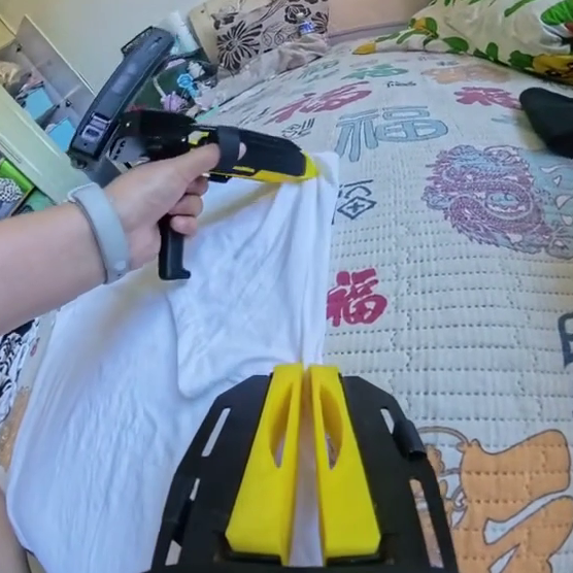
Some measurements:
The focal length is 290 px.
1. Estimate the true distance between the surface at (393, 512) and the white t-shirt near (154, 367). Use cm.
21.2
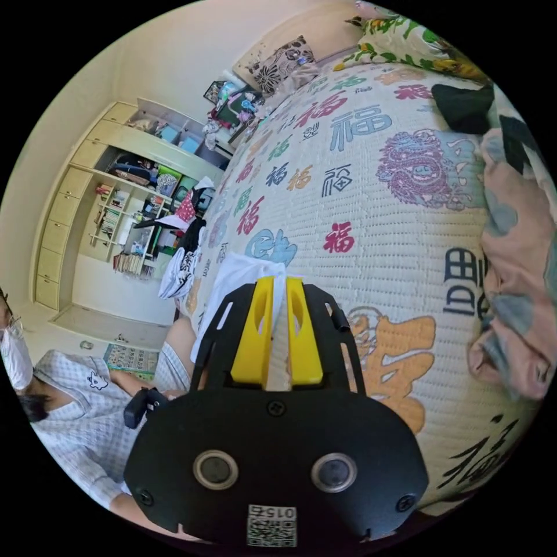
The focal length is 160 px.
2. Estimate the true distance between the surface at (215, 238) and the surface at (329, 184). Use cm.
45.6
